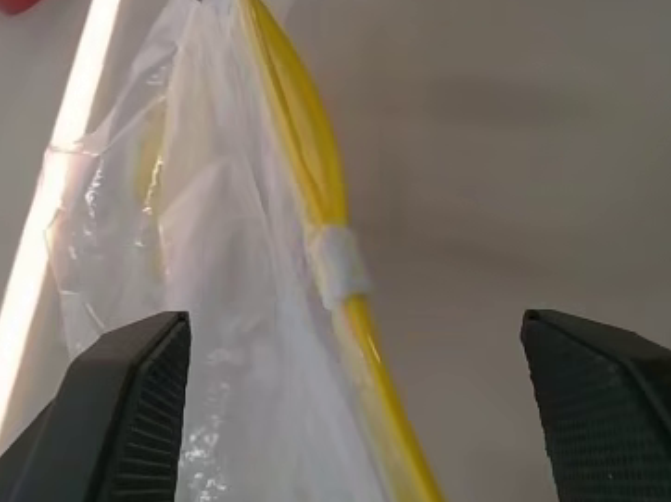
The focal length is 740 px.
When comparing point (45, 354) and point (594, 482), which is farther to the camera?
point (45, 354)

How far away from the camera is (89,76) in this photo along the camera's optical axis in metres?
0.347

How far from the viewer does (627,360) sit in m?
0.080

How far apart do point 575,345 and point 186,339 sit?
0.050 metres

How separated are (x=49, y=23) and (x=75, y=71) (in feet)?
0.211

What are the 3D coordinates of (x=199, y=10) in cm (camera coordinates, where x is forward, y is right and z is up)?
(18.0, -3.4, 5.9)

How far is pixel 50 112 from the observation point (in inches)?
14.13

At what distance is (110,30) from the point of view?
353 mm

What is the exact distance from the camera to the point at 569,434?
0.302ft

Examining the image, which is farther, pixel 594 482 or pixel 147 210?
pixel 147 210

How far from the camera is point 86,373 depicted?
0.076 metres

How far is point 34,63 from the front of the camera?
392mm

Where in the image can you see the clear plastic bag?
(251, 438)

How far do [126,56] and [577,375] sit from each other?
293mm

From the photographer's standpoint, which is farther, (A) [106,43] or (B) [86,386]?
(A) [106,43]

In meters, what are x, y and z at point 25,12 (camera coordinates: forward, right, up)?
(0.428, -0.185, 0.143)

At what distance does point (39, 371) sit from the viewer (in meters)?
0.281
